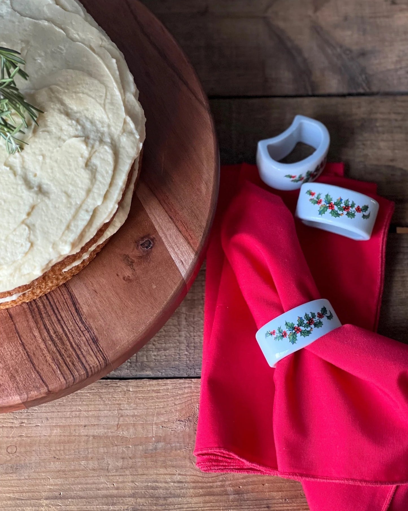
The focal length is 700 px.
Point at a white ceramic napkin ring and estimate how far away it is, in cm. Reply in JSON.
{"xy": [296, 330], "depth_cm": 41.8}
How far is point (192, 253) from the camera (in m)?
0.400
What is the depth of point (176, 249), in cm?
40.2
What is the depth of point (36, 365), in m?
0.383
